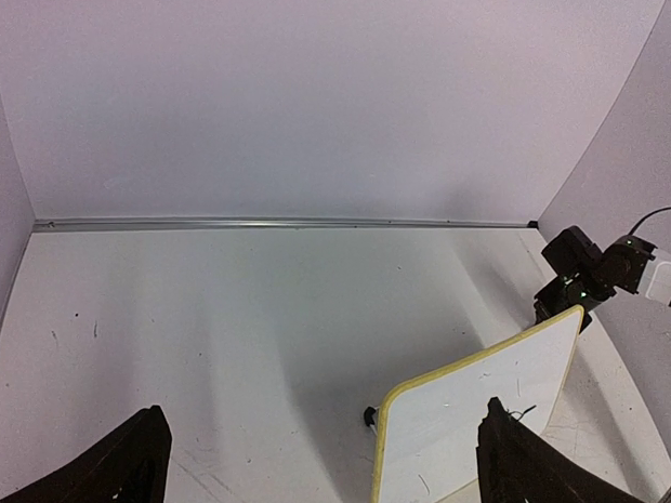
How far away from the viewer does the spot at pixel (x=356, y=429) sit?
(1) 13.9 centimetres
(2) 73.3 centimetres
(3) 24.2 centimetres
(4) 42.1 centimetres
4
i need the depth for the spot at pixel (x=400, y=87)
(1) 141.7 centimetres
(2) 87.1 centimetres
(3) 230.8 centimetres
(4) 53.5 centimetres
4
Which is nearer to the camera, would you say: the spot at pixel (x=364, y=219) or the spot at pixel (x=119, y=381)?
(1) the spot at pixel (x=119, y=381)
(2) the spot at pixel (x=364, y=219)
1
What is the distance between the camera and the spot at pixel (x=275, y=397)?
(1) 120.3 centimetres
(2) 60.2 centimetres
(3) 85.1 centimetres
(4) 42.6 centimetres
4
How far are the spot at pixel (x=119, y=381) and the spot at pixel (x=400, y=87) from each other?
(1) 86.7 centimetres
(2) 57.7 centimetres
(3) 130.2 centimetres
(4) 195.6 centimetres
2
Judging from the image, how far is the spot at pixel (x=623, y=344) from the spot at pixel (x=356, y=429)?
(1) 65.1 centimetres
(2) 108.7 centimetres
1
